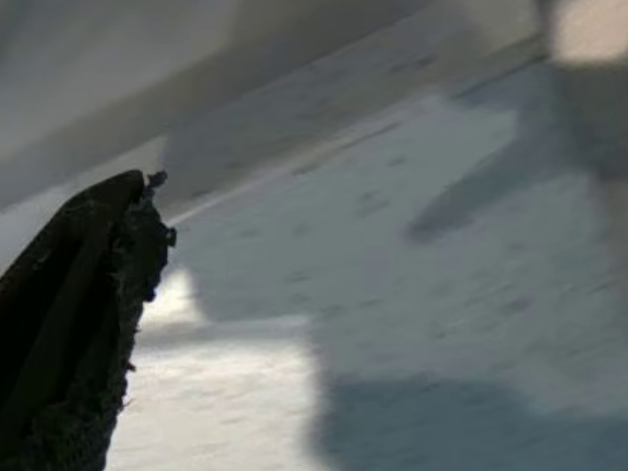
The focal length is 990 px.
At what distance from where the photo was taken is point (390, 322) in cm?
21.9

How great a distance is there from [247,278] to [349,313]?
2.4cm

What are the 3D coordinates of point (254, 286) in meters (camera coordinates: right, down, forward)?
(-0.012, 0.011, 0.213)

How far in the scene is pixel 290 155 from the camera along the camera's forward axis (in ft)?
0.658

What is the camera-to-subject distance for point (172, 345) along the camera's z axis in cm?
22.3

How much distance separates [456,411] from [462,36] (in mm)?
90

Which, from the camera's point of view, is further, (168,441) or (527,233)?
(168,441)

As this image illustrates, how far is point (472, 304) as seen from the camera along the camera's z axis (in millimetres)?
216

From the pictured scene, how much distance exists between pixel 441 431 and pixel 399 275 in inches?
1.93

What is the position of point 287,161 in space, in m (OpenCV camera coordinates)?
(-0.005, -0.015, 0.200)

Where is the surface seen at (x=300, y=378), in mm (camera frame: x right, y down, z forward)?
(-3, 33, 228)

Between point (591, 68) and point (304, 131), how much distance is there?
0.059m

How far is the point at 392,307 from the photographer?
216mm

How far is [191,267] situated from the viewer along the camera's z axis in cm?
21.0

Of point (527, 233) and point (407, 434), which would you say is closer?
point (527, 233)

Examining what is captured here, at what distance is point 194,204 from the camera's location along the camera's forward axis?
0.206 m

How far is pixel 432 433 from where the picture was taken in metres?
0.238

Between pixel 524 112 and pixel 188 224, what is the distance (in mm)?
71

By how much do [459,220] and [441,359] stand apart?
0.127ft

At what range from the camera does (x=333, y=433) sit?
239 mm
